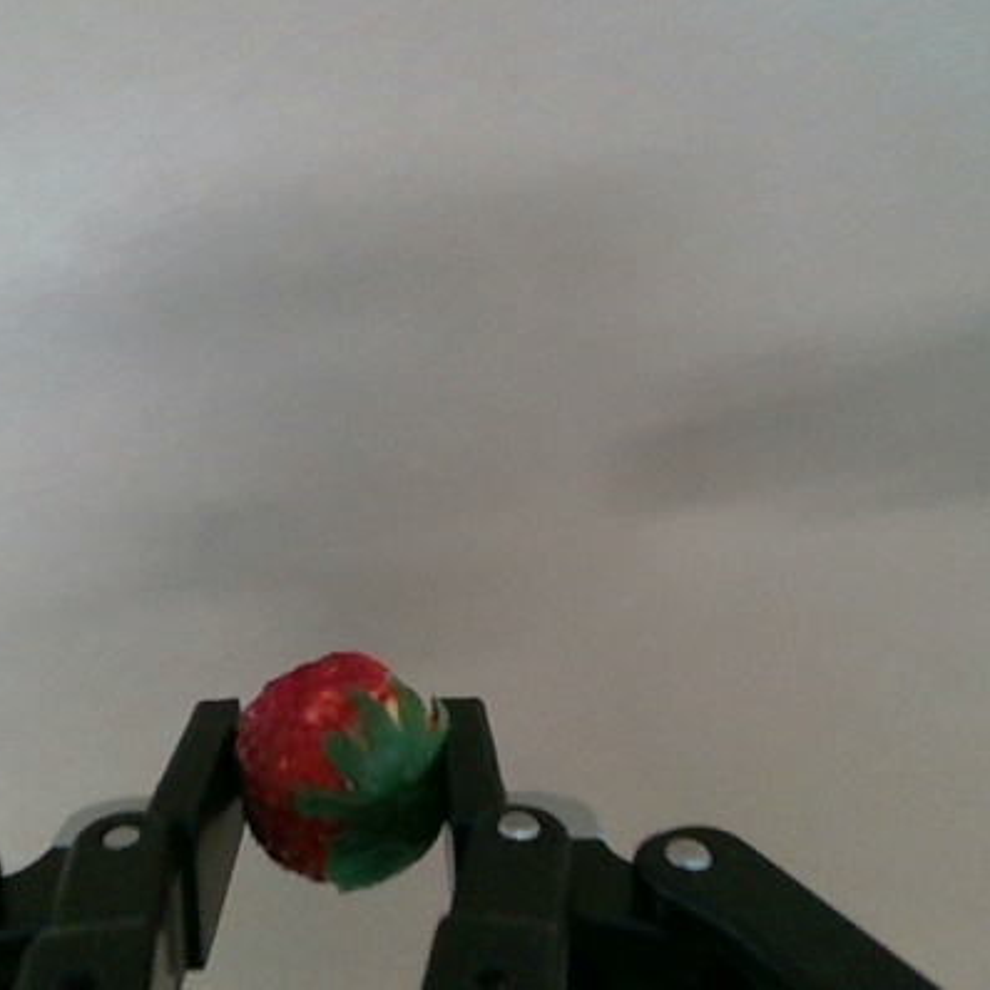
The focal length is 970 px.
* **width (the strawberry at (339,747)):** 0.029 m
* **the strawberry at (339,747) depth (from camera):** 0.135 m
